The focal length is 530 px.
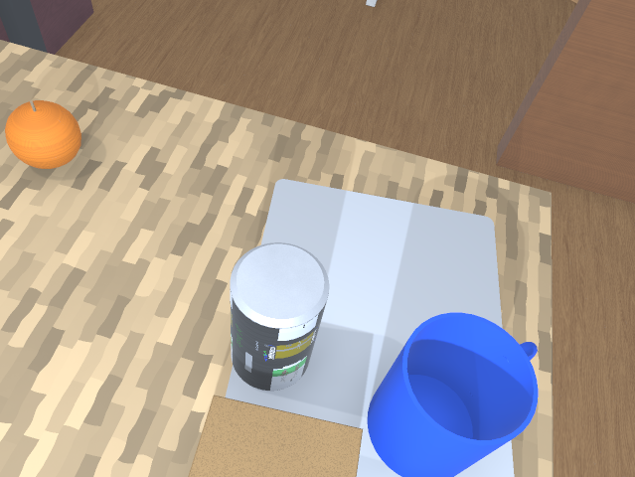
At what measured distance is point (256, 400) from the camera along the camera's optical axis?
42.3 cm

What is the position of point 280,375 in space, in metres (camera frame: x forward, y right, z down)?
(0.400, -0.028, 0.104)

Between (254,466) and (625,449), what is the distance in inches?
47.34

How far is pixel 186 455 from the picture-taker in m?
0.393

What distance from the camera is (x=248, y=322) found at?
34.0 centimetres

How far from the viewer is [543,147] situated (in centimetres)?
161.4

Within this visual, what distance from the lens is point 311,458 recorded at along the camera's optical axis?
0.345 meters

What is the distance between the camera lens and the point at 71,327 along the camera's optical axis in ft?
1.447

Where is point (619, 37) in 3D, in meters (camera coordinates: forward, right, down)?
(1.313, 0.738, -0.490)

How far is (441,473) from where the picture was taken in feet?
1.225

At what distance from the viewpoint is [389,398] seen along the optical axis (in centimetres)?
36.4

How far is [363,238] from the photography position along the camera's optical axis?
1.748 ft

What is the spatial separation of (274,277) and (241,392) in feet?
0.420

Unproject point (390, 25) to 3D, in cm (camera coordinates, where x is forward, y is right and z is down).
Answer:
(210.4, 28.3, -82.9)
